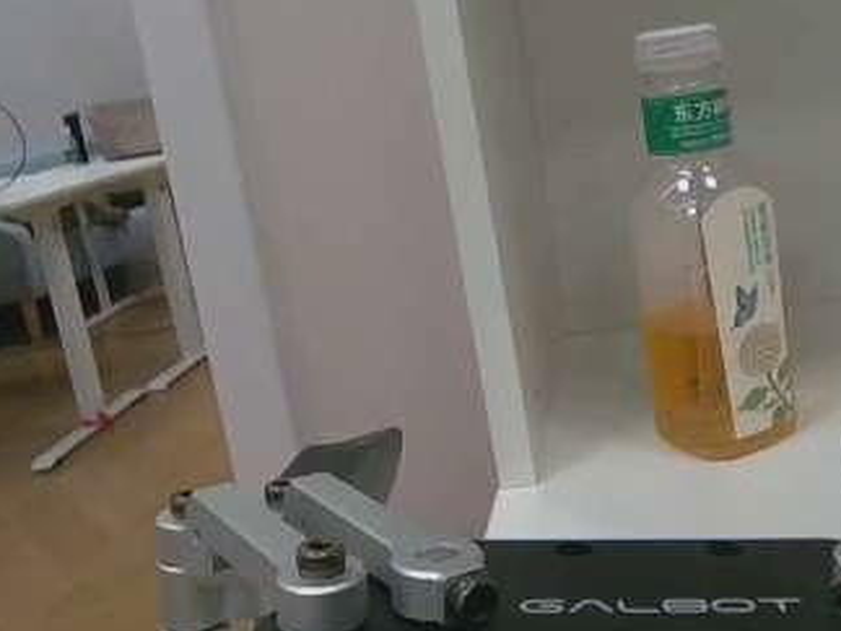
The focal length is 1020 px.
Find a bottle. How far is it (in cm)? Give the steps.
Pixel: (707, 242)
Endpoints: (677, 30), (731, 455)
Span in the image = sqrt((731 - 677)^2 + (455 - 30)^2) = 428 px
Actual span: about 20.1 cm
Distance = focal length * actual span / span in the image = 1020 * 20.1 / 428 = 47.9 cm
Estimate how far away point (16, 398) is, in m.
3.445
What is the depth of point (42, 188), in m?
3.030
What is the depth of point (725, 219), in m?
0.467
